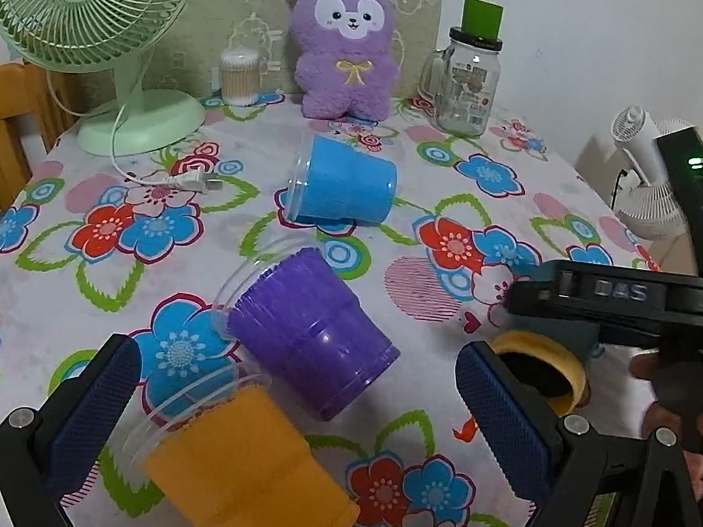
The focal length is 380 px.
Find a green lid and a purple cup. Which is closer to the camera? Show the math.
Green lid: at (482, 20), depth ≈ 37.8 cm
Purple cup: at (311, 330), depth ≈ 17.0 cm
Compare the depths: 17.0 < 37.8
Closer to the camera: purple cup
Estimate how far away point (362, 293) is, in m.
0.26
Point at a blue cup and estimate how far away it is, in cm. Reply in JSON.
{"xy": [345, 185], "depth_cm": 28.1}
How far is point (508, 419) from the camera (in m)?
0.07
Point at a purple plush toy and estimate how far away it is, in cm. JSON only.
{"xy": [345, 46], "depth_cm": 42.8}
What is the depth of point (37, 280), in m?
0.25
